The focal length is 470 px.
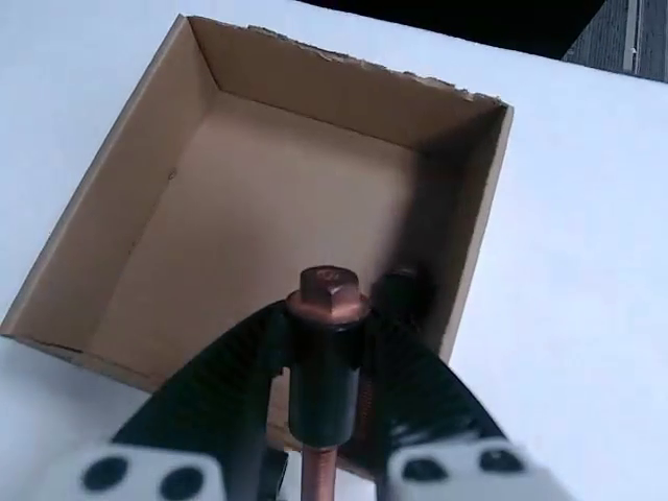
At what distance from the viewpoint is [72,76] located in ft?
0.879

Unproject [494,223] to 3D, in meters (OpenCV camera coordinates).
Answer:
(0.076, -0.014, 0.237)

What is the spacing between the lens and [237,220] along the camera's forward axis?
0.766ft

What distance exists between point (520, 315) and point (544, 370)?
2.6cm

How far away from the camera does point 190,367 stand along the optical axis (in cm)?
10.2

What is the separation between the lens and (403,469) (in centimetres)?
7.5

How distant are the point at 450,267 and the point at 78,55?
0.244 meters

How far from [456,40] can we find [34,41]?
0.249 meters

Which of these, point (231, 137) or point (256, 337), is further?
point (231, 137)

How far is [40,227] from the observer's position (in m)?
0.236

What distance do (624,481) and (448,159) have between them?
164mm

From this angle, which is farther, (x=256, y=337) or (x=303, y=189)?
(x=303, y=189)

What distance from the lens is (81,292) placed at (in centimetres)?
20.0

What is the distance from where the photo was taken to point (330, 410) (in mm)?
127

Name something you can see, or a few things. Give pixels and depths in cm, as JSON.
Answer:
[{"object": "copper bolt", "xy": [326, 293], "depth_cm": 11.8}, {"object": "black sleeve", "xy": [325, 391], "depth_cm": 12.5}, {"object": "cardboard box", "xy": [344, 88], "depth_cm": 22.3}]

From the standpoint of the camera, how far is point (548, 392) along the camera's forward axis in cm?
20.9

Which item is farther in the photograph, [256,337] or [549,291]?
[549,291]

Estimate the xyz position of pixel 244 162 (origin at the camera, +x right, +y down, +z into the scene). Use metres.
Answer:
(-0.051, -0.046, 0.244)
